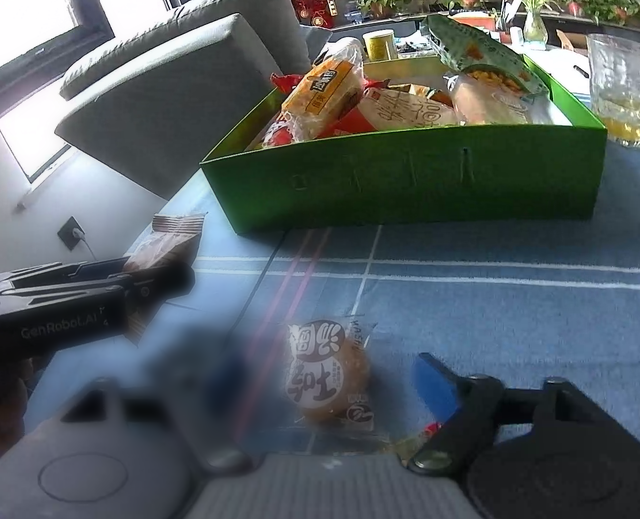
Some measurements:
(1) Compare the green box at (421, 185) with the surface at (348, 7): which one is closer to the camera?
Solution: Of the green box at (421, 185) and the surface at (348, 7), the shallower in depth is the green box at (421, 185).
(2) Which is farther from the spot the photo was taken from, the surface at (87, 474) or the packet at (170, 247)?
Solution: From the camera's viewpoint, the farther of the surface at (87, 474) and the packet at (170, 247) is the packet at (170, 247).
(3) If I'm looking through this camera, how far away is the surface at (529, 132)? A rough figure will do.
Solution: The distance from the camera to the surface at (529, 132) is 17 centimetres.
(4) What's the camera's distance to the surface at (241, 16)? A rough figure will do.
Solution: The z-distance from the camera to the surface at (241, 16) is 47 centimetres.
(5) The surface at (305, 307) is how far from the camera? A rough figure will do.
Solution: The surface at (305, 307) is at a depth of 21 centimetres.
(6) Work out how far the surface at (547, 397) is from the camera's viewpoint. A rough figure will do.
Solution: The image puts the surface at (547, 397) at a depth of 7 centimetres.
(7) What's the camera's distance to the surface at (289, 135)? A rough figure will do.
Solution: The surface at (289, 135) appears at a camera distance of 28 centimetres.
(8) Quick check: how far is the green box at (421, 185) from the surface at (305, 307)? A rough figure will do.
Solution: From the green box at (421, 185) to the surface at (305, 307) it is 10 centimetres.
